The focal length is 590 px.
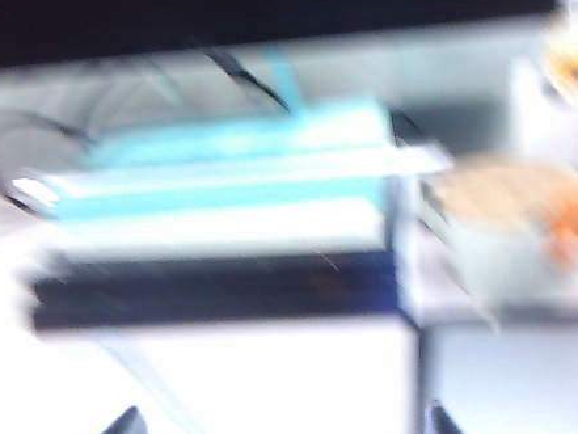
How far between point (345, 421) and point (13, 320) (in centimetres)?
30.4

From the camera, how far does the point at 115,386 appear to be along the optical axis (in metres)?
0.42

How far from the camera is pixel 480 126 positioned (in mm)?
628

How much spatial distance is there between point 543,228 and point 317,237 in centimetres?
15.9

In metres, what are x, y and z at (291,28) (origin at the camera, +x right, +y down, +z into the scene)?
(0.002, -0.144, 0.450)

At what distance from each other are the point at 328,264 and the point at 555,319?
0.517 feet

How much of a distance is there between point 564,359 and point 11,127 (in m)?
0.64

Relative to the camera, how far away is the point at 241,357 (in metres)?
0.42

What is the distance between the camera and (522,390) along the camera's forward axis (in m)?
0.31

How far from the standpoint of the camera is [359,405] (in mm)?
362

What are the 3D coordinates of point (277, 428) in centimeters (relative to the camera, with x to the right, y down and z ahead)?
(-0.6, 12.2, 35.8)

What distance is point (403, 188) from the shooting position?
0.46 meters

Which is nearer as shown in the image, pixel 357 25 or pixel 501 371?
pixel 501 371

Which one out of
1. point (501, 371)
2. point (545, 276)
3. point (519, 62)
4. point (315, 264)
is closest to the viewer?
point (501, 371)

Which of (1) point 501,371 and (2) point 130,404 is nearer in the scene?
(1) point 501,371

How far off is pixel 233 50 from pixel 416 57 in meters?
0.23

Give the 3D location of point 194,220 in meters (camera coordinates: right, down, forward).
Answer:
(-0.071, 0.003, 0.464)

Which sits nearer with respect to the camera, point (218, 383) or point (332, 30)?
point (218, 383)

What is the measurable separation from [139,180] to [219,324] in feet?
0.42

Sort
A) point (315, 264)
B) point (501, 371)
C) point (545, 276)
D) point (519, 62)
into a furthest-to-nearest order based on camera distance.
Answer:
point (519, 62) > point (315, 264) > point (545, 276) > point (501, 371)

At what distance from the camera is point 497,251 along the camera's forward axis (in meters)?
0.38

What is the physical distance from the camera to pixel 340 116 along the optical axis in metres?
0.56

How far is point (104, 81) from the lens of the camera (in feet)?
2.03
